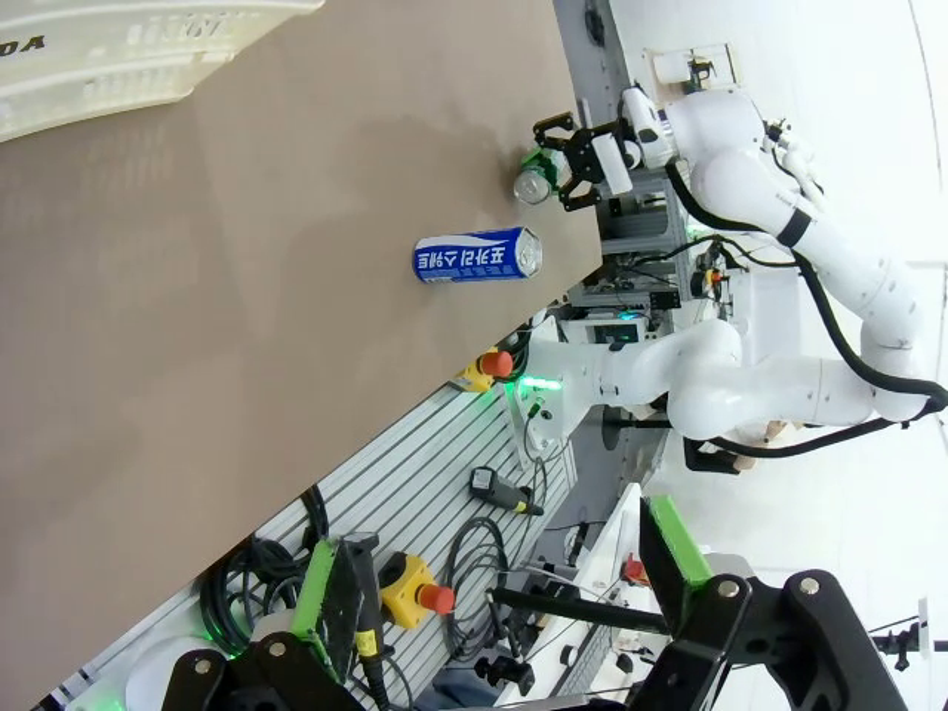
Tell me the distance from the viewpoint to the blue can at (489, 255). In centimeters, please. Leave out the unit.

52.1

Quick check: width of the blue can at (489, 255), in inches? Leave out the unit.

2.0

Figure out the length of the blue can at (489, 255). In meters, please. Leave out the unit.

0.139

